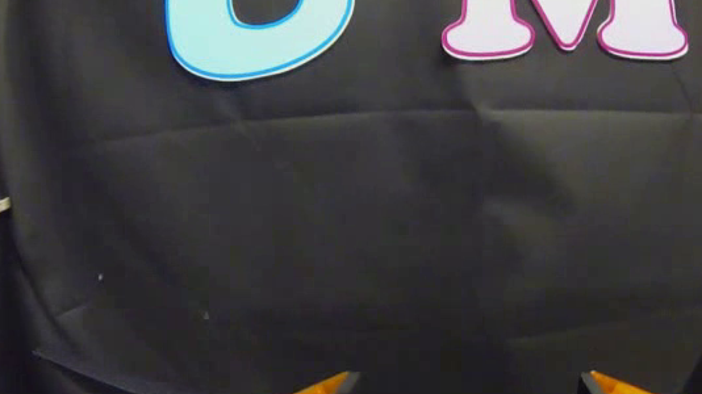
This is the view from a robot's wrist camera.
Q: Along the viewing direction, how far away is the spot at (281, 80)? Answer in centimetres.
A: Around 54.1 cm
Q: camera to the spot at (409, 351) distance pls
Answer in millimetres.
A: Around 640 mm
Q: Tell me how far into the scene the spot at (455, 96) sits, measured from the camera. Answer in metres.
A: Around 0.510 m
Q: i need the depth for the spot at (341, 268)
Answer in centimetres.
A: Around 61.2 cm
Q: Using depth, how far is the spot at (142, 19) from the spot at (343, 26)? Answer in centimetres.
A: Around 32.1 cm
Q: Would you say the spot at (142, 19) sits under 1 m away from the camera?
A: Yes
